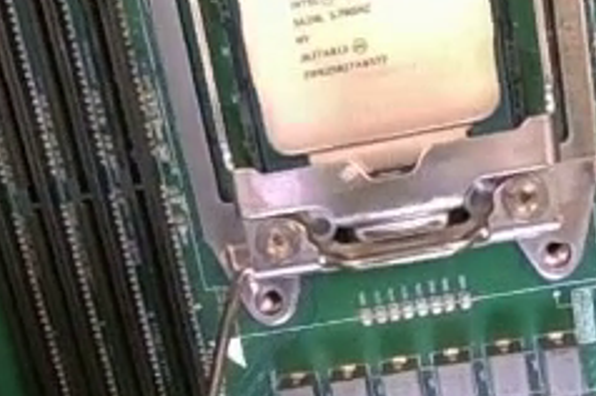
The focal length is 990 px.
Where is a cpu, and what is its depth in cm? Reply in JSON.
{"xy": [374, 28], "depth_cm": 17.0}
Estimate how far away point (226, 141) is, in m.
0.18
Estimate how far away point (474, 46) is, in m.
0.17
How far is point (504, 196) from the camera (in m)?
0.18
